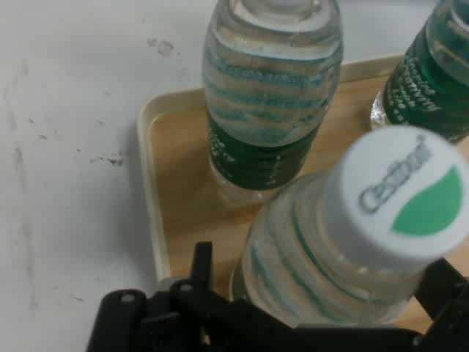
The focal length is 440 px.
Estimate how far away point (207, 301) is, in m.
0.12
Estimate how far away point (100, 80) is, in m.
0.32
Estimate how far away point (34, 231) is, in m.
0.29
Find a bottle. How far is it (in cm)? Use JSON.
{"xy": [272, 53], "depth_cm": 16.2}
